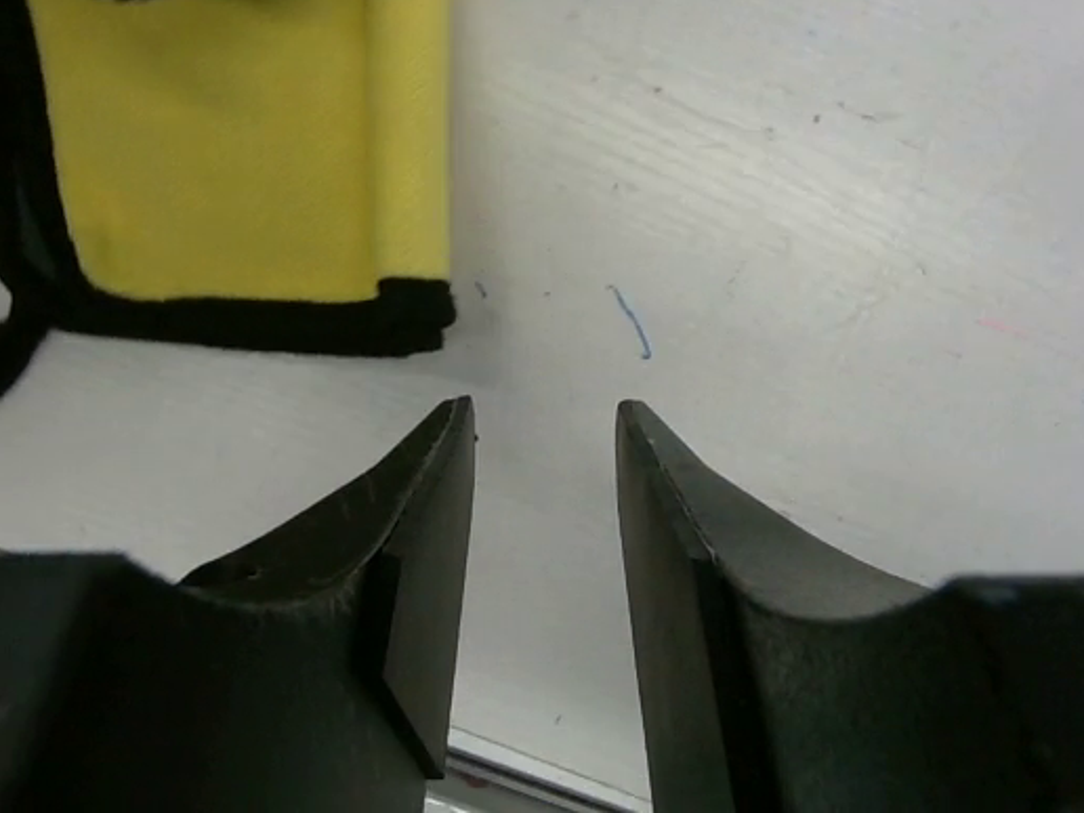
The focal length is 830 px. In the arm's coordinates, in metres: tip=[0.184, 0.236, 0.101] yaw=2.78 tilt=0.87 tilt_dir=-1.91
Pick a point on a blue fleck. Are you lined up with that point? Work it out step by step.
Blue fleck: pixel (648, 351)
Going straight down, the gripper lands at: (558, 380)
Offset right in the picture: about 0.026 m
Offset up in the picture: about 0.008 m
Picture right, in the arm's axes = (cos(yaw), sin(yaw)) = (cos(2.78), sin(2.78)) = (-0.935, 0.354)
Picture up, in the arm's axes = (-sin(yaw), cos(yaw)) = (-0.354, -0.935)
Move = offset right * picture right + offset up * picture up = 0.026 * (-0.935, 0.354) + 0.008 * (-0.354, -0.935) = (-0.027, 0.002) m
Goal = tip + move = (0.184, 0.236) + (-0.027, 0.002) = (0.157, 0.238) m
Length of the move = sqrt((-0.027)^2 + 0.002^2) = 0.027 m
Lined up (within 0.02 m)? 0.027 >= 0.02, so no
